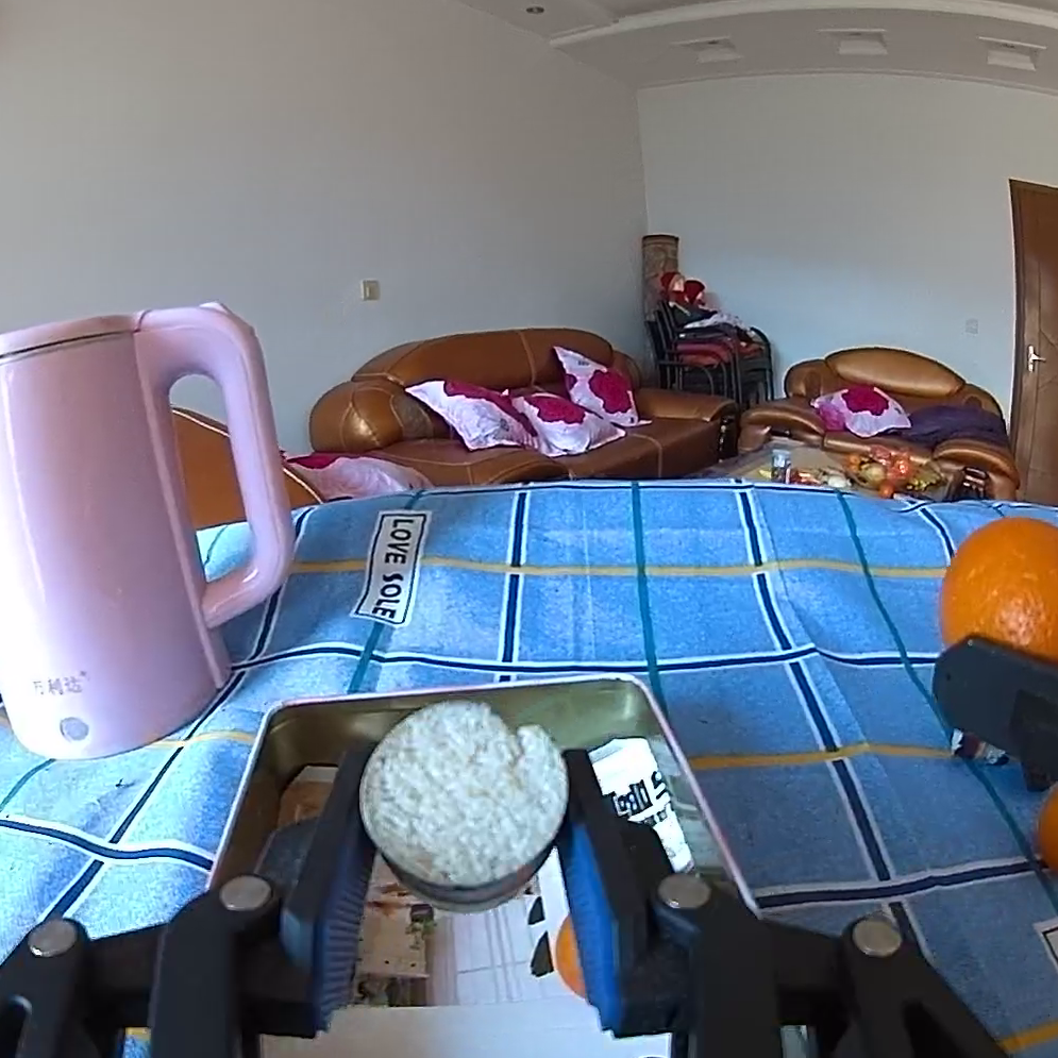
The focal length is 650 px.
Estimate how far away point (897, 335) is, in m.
3.091
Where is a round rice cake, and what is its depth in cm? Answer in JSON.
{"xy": [462, 801], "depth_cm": 9.7}
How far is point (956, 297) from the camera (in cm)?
274.9
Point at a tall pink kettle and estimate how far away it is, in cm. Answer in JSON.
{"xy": [101, 614], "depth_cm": 28.0}
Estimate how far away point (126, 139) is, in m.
1.603
